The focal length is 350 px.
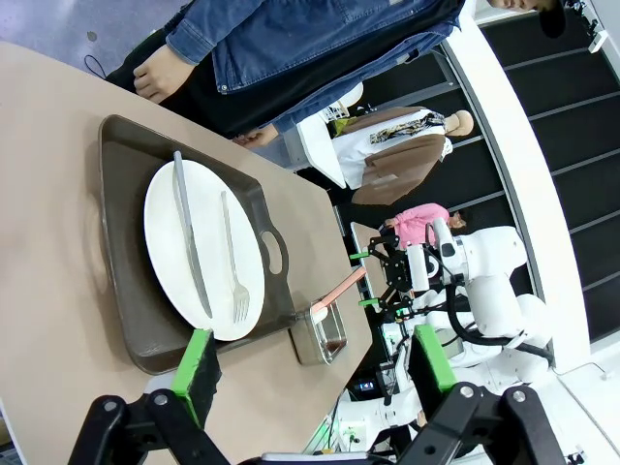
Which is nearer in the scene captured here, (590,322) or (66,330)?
(66,330)

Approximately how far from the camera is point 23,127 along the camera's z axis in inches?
9.64

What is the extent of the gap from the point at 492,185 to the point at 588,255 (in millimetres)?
1697

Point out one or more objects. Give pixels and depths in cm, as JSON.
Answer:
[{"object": "plate", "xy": [198, 243], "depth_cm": 45.0}]

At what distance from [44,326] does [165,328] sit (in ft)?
0.487

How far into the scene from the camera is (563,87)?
360.9cm

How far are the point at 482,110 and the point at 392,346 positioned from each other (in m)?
3.594

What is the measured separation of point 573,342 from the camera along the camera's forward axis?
3.578m

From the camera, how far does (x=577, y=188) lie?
361.9 centimetres

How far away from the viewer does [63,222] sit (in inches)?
10.83

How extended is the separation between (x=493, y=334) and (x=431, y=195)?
4539 mm

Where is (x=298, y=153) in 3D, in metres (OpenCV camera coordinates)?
(-0.040, -0.333, 1.367)

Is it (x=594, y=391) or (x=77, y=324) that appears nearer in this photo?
(x=77, y=324)

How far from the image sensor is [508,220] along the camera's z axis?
14.473 ft

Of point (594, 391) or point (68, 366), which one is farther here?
point (594, 391)

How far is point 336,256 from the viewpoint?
1137mm

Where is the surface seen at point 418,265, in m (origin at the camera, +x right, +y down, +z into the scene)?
(0.182, 0.047, 0.563)

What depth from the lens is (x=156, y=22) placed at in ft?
6.516
